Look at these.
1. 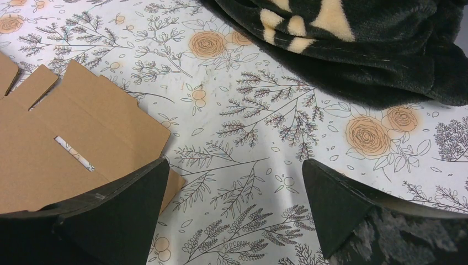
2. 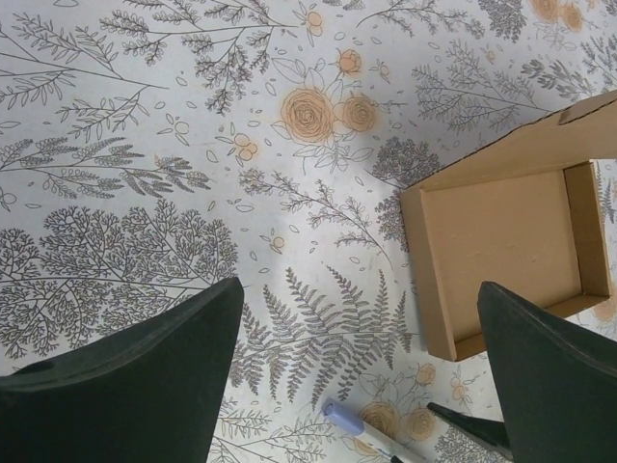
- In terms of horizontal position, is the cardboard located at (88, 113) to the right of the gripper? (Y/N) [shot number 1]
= N
